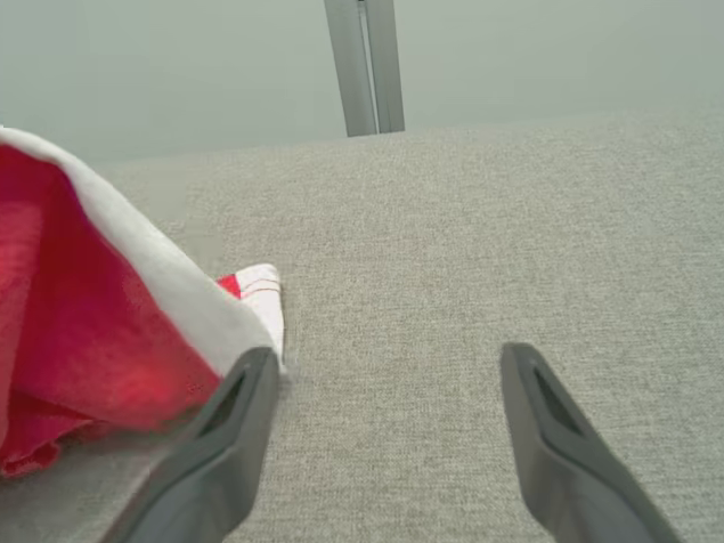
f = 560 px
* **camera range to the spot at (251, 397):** 9.2 cm
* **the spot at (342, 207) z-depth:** 31.0 cm
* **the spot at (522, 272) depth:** 24.3 cm
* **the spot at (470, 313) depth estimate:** 22.5 cm
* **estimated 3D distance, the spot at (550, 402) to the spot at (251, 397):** 5.0 cm
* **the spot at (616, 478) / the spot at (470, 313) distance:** 15.3 cm
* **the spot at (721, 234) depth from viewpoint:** 25.0 cm
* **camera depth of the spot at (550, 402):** 9.1 cm
